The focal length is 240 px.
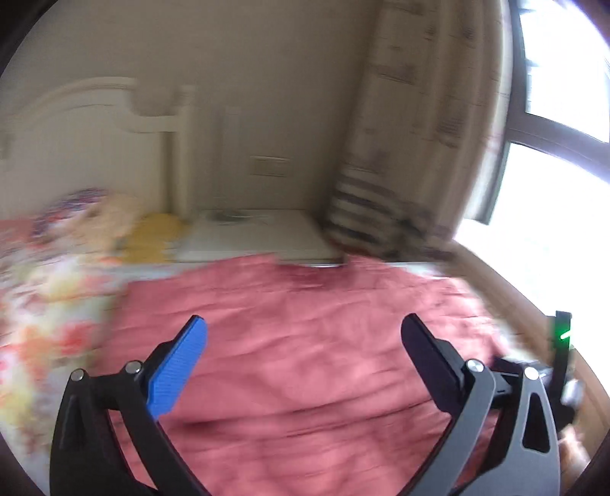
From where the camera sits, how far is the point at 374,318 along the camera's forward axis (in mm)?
310

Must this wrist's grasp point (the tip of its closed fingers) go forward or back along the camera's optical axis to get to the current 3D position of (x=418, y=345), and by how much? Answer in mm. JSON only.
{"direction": "back", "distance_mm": 41}

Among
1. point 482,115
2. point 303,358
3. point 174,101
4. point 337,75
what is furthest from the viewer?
point 337,75

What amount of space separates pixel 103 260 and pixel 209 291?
0.268 m

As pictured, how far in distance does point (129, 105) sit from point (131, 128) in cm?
11.2

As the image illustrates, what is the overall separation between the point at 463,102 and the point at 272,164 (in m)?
0.810

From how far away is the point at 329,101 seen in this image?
91.2 centimetres

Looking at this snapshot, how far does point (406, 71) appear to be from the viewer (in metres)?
0.616

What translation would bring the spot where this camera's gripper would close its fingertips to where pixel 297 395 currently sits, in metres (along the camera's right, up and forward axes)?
(-0.005, -0.099, 0.058)

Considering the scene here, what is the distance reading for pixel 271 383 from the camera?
0.196 meters

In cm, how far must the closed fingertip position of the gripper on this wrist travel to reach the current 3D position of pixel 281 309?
17.7

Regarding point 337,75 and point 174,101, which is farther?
point 337,75

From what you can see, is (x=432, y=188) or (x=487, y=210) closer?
(x=432, y=188)

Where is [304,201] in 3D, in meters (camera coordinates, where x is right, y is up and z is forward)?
(0.003, 0.243, 1.130)

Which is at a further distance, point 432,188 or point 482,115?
point 432,188

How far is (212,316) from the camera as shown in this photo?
0.863 ft

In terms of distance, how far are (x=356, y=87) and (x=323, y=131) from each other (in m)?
0.283

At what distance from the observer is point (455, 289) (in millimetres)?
343

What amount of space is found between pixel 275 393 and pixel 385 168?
792mm

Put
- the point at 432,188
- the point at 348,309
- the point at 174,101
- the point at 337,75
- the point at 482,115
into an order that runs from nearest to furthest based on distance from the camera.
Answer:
1. the point at 348,309
2. the point at 482,115
3. the point at 432,188
4. the point at 174,101
5. the point at 337,75

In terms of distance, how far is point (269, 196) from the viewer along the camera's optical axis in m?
1.067

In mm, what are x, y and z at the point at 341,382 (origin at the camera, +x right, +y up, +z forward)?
(39, -136, 214)

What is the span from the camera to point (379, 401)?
19.4cm

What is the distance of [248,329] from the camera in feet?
0.857

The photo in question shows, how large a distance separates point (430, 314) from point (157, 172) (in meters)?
1.063

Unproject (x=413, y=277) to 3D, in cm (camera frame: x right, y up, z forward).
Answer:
(20.5, -4.8, 40.5)

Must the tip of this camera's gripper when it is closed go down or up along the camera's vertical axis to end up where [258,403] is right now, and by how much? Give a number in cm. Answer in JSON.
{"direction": "down", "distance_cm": 9.8}
